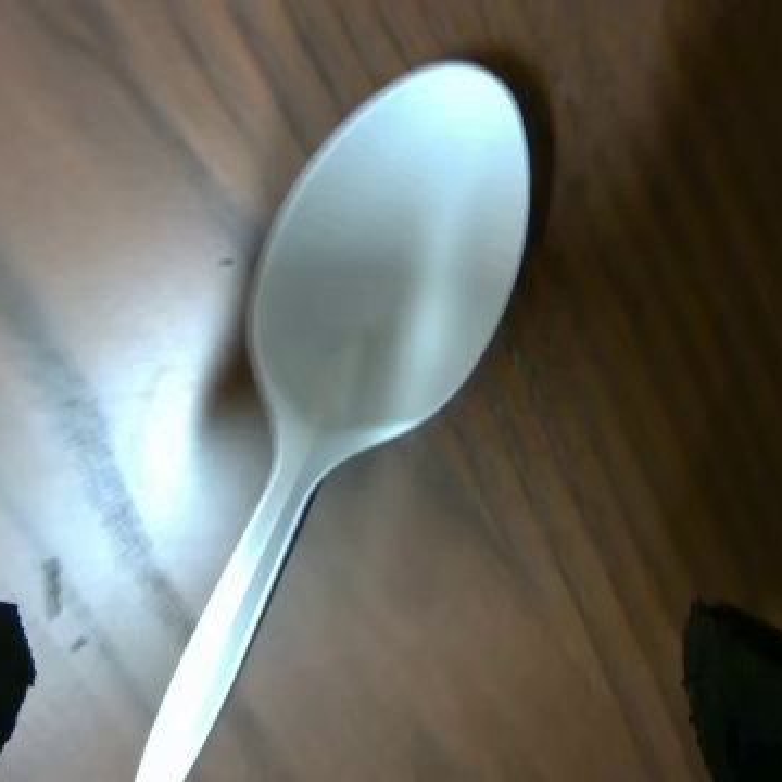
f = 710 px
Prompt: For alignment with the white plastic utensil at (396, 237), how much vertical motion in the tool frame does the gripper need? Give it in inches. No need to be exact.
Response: Up by 2 inches

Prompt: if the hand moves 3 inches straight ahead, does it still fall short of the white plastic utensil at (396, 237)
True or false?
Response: False

